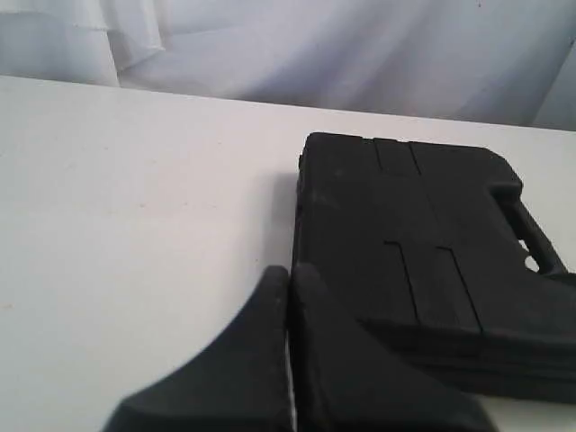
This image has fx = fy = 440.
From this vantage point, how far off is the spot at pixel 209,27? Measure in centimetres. The spot at pixel 209,27 sits about 75.5 centimetres away.
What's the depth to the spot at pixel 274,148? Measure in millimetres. Roughly 563 millimetres from the viewpoint.
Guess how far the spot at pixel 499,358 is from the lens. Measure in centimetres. It's roughly 27.3 centimetres from the lens.
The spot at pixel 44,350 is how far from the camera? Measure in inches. Looks like 11.8 inches.
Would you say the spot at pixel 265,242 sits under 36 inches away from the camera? Yep
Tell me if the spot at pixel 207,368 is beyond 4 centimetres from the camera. Yep
